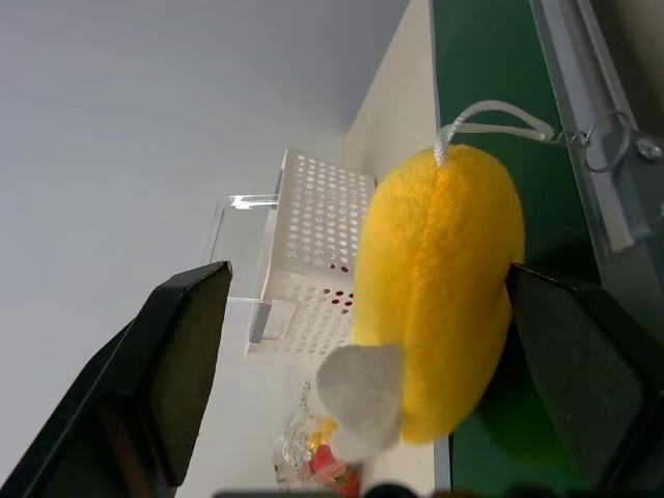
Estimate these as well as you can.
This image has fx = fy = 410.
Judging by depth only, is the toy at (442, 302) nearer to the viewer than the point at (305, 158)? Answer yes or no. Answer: yes
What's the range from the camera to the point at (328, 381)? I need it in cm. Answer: The point at (328, 381) appears at a camera distance of 10.0 cm.
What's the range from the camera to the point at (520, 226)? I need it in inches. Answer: The point at (520, 226) appears at a camera distance of 4.1 in.
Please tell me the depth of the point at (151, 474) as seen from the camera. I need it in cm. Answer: The estimated depth of the point at (151, 474) from the camera is 6.5 cm.
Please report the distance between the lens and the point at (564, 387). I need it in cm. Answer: The z-distance from the camera to the point at (564, 387) is 7.7 cm.
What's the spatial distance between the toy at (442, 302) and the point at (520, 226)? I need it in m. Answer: The 3D distance between the toy at (442, 302) and the point at (520, 226) comes to 0.030 m.
